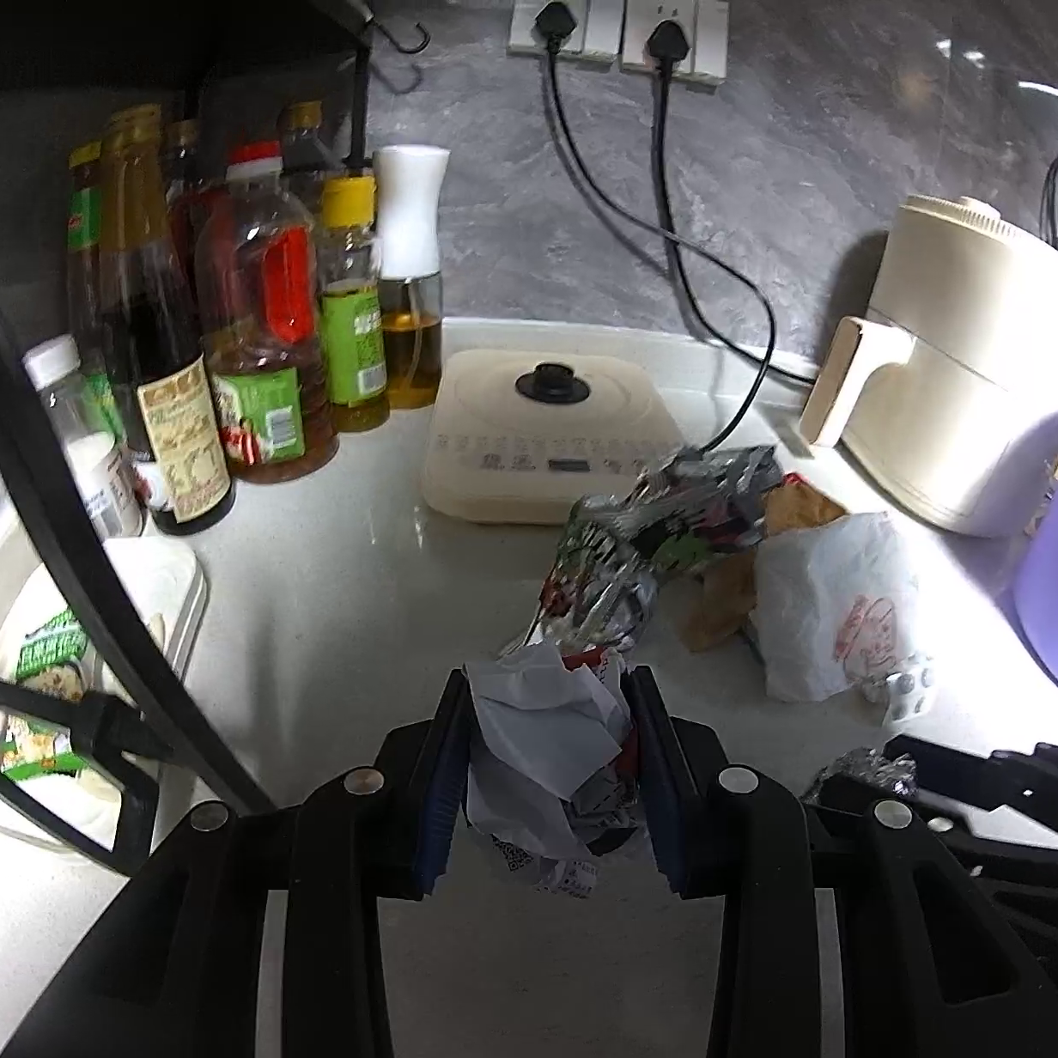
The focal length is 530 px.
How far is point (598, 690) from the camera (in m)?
0.103
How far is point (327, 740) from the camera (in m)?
0.190
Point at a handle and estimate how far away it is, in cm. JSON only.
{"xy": [865, 346], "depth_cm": 32.2}
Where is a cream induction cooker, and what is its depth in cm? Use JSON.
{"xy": [526, 432], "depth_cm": 33.3}
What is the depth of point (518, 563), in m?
0.280
